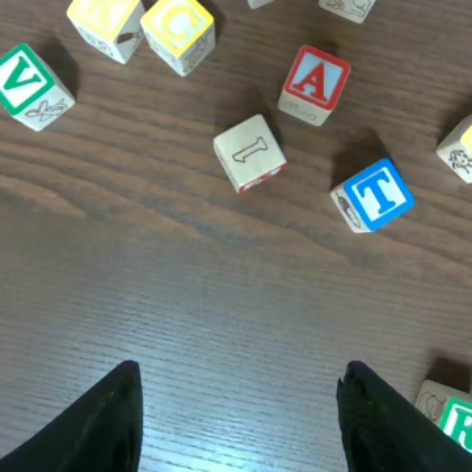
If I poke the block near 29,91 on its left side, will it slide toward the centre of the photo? yes
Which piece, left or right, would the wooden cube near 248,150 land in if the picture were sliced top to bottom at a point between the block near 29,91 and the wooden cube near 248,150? right
